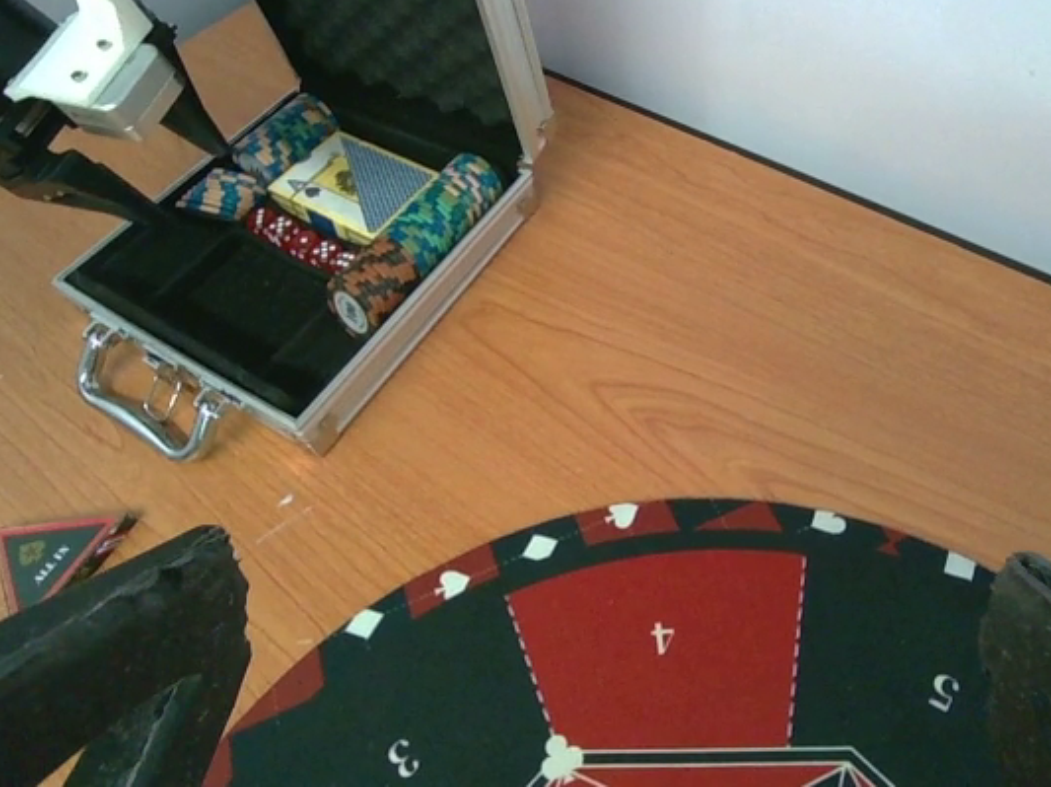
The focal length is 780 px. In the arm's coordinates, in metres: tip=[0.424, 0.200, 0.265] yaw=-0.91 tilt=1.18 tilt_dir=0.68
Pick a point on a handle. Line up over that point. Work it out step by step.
Handle: at (144, 421)
Where the gripper would land: below the image
Error right in the image ≈ -0.269 m
Error up in the image ≈ 0.180 m
Image right, in the arm's axes = (cos(yaw), sin(yaw)) = (cos(-0.91), sin(-0.91)) = (0.614, -0.790)
Image up, in the arm's axes = (-sin(yaw), cos(yaw)) = (0.790, 0.614)
Move = error right × image right + error up × image up = -0.269 × (0.614, -0.790) + 0.180 × (0.790, 0.614) = (-0.023, 0.323) m
New position = tip + move = (0.424, 0.200) + (-0.023, 0.323) = (0.401, 0.523) m
Distance to move = √((-0.023)² + 0.323²) = 0.324 m
Lined up before moving (within 0.02 m)? 0.324 ≥ 0.02, so no
